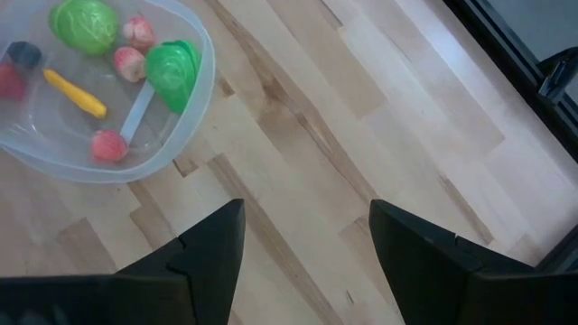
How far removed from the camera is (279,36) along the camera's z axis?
1.054 feet

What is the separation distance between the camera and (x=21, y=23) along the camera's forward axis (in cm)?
28.8

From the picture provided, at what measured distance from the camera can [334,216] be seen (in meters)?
0.291

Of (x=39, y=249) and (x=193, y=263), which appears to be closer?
(x=193, y=263)

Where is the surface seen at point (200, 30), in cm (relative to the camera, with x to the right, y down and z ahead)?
(-9.0, -13.6, 30.0)

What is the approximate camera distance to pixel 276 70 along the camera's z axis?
12.34 inches

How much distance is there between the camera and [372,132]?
312 mm

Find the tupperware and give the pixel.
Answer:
(172, 134)

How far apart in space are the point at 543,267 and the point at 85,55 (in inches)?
19.95

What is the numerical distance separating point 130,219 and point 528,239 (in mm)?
402

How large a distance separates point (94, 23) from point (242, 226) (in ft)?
0.840

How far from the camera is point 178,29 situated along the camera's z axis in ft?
0.997

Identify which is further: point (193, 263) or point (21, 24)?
point (21, 24)

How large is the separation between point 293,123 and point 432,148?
15.2cm

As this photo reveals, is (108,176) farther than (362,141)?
No

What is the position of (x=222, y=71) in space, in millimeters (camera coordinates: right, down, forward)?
(-68, -95, 307)

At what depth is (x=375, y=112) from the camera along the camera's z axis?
31.7 centimetres

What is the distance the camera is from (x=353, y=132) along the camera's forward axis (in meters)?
0.310
